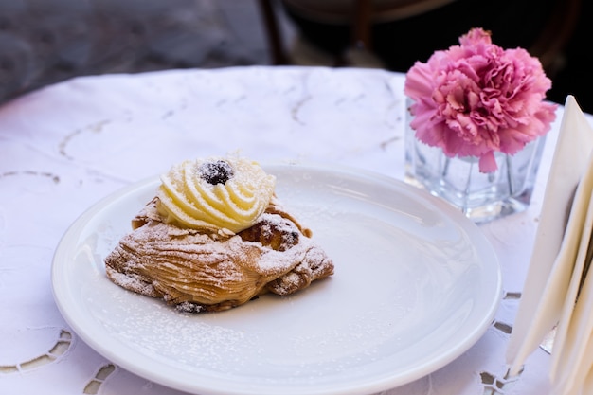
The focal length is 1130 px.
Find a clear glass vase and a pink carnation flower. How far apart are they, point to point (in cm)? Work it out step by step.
Clear glass vase: pixel (473, 181), depth ≈ 58.6 cm
Pink carnation flower: pixel (478, 98), depth ≈ 54.9 cm
Difference across the image ≈ 4.0 cm
Depth difference = 58.6 - 54.9 = 3.7 cm
Total distance = √(difference across the image² + depth difference²) = √(4.0² + 3.7²) = 5.4 cm
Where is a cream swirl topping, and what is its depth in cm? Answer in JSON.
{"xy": [215, 194], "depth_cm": 51.5}
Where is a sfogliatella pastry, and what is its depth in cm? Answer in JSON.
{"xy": [215, 241], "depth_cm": 51.0}
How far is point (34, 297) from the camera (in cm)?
51.5
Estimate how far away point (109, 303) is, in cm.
49.4
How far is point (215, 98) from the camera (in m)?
0.727
